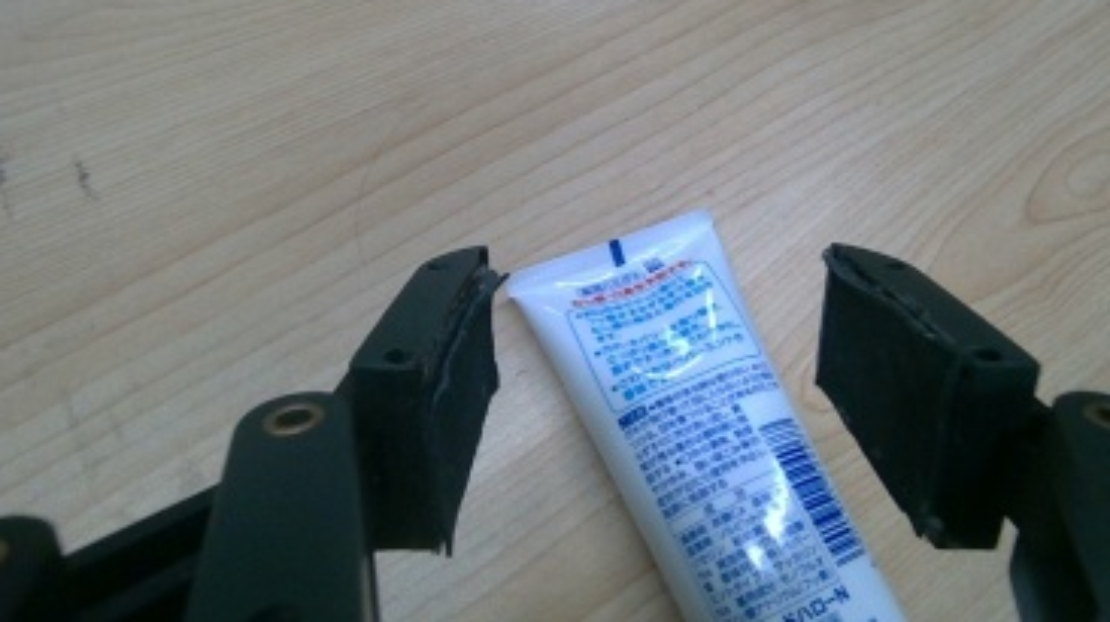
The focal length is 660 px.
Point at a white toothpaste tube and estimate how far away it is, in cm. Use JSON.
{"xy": [629, 304], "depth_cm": 17.6}
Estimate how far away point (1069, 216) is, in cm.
20.6
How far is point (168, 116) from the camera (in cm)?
20.7
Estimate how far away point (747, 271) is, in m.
0.194
